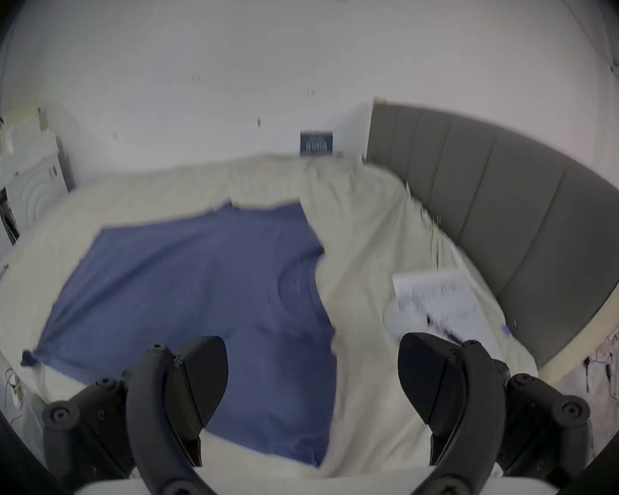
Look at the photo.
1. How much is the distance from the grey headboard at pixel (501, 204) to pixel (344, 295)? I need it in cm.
Taking depth into account, the grey headboard at pixel (501, 204) and pixel (344, 295) are 33.1cm apart.
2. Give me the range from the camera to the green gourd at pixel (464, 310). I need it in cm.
I can't spot any green gourd.
